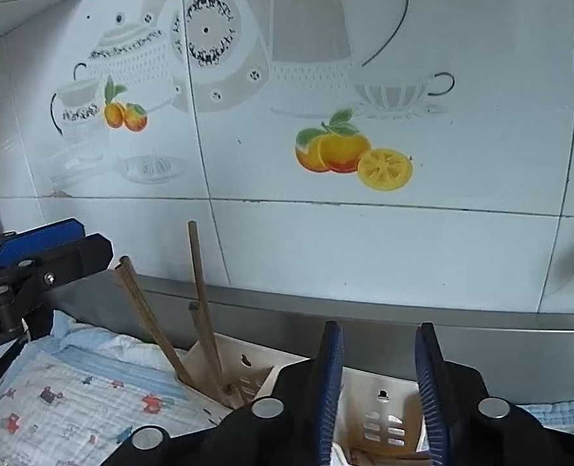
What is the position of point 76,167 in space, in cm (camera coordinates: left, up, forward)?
(27.2, 8.1, 45.0)

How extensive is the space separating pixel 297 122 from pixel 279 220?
0.10 m

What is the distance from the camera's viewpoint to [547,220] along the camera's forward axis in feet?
0.93

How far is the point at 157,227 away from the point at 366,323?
0.840 feet

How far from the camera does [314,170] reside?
1.118 feet

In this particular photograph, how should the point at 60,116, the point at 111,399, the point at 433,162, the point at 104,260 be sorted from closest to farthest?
the point at 104,260
the point at 433,162
the point at 60,116
the point at 111,399

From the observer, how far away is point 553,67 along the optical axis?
226 millimetres

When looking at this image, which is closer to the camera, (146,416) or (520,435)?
(520,435)

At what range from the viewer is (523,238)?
0.30 metres

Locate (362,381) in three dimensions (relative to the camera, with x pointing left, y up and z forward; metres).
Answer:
(-0.053, -0.111, 0.278)

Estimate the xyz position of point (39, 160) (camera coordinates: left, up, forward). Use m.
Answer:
(0.357, 0.099, 0.476)

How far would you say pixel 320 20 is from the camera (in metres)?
0.28

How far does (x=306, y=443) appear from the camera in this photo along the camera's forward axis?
7.8cm

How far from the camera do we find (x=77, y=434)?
404 millimetres

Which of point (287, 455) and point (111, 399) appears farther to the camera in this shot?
point (111, 399)

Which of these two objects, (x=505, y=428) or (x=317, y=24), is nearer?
(x=505, y=428)

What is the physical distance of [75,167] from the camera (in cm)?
45.2

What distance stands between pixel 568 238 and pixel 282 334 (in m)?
0.30

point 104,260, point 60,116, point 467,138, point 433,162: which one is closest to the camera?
point 104,260

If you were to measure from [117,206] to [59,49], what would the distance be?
0.20 metres

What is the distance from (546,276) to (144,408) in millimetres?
472

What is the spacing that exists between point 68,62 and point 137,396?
406mm

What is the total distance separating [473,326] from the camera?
13.10 inches
